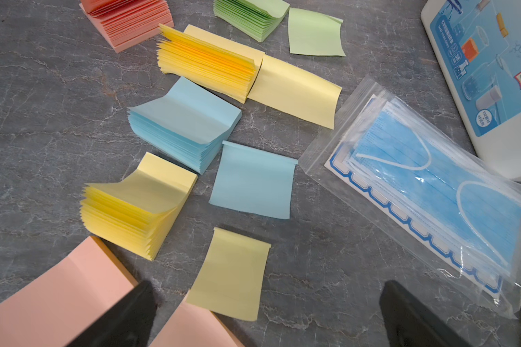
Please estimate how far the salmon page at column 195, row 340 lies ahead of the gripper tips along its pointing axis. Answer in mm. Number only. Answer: 40
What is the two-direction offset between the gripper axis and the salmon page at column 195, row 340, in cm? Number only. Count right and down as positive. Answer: -5.7, 10.7
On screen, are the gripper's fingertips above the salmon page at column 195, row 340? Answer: yes
